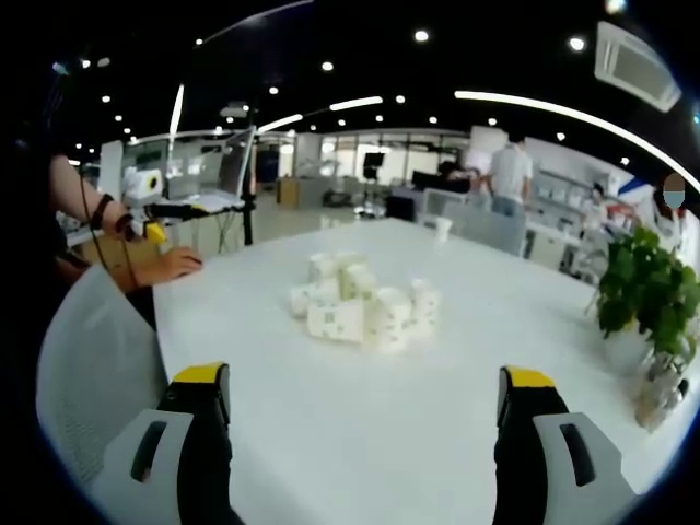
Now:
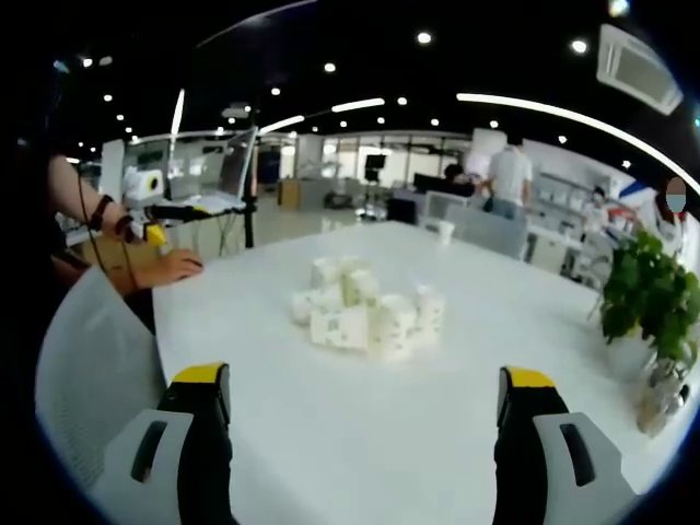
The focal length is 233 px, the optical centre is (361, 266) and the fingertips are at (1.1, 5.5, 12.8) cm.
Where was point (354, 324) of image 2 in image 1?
[350, 317]
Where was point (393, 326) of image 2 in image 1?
[388, 318]
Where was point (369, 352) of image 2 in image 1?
[364, 344]
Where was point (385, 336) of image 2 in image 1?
[380, 328]
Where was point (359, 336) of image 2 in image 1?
[355, 328]
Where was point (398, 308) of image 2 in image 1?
[393, 301]
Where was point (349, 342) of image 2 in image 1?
[345, 334]
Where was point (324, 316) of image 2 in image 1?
[320, 309]
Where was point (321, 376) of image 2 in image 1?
[317, 368]
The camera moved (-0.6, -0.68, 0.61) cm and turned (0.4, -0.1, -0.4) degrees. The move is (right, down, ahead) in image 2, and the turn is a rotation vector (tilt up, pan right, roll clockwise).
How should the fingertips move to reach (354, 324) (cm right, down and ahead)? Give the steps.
Same point in image 1: (350, 317)
Lens distortion: small
Without the rotation = (350, 317) rotated by (-0.4, 0.1, 0.4) degrees = (350, 319)
Shift in y = 319 − 324 = -5 px, too small to triangulate
Depth ≈ 32.7 cm
Right of the camera ≈ -1.0 cm
Down from the camera ≈ 8.3 cm
From the fingertips = (right, down, depth) − fingertips = (-1.0, 8.3, 32.7) − (1.1, 5.5, 12.8) = (-2.1, 2.8, 19.9) cm
Between the fingers? no
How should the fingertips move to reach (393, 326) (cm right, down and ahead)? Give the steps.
Same point in image 1: (388, 318)
Lens distortion: small
Without the rotation = (388, 318) rotated by (-0.4, 0.1, 0.4) degrees = (388, 320)
Shift in y = 320 − 326 = -6 px, too small to triangulate
Depth ≈ 31.9 cm
Right of the camera ≈ 4.4 cm
Down from the camera ≈ 8.4 cm
From the fingertips = (right, down, depth) − fingertips = (4.4, 8.4, 31.9) − (1.1, 5.5, 12.8) = (3.3, 2.9, 19.1) cm
Between the fingers? no
